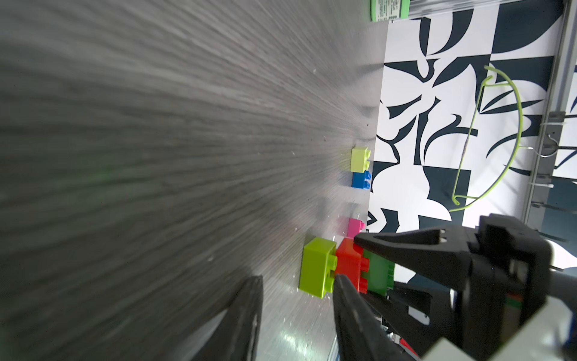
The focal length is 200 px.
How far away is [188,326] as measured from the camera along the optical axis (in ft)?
0.211

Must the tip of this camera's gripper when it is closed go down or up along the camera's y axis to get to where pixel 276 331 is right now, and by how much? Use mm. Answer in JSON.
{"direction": "down", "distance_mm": 42}

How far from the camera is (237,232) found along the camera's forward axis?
8.1cm

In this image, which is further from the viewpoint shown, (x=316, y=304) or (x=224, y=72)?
(x=316, y=304)

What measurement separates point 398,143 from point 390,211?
23.2 centimetres

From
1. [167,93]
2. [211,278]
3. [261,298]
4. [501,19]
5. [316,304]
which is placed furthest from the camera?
[501,19]

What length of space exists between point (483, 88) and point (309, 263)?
2.553 ft

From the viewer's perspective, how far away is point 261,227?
96 mm

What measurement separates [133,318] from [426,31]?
88.4 cm

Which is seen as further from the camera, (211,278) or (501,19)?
(501,19)

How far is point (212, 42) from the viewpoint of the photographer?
6.1cm

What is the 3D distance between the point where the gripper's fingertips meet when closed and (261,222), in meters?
0.033

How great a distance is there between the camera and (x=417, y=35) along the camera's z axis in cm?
65.5

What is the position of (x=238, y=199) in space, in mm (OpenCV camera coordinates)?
(-22, 9, 80)

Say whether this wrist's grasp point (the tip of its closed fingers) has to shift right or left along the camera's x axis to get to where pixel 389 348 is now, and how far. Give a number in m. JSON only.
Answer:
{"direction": "right", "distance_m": 0.027}

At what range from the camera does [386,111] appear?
2.347 ft

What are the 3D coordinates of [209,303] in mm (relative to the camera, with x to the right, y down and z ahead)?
(-30, 43, 71)

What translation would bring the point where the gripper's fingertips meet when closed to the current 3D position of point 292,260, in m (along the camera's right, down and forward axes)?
(-0.001, 0.005, 0.041)

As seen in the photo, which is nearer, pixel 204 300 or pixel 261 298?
pixel 204 300

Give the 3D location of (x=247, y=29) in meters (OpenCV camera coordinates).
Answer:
(-0.017, -0.049, 0.074)

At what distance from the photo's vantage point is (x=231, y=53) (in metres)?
0.068

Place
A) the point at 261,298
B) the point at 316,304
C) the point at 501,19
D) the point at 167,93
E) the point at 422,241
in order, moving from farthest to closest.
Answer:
the point at 501,19 > the point at 316,304 > the point at 422,241 > the point at 261,298 > the point at 167,93

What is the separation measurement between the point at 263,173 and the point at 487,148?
2.632 feet

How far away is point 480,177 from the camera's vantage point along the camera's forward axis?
0.629 m

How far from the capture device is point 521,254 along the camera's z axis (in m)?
0.103

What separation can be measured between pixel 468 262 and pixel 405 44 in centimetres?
76.6
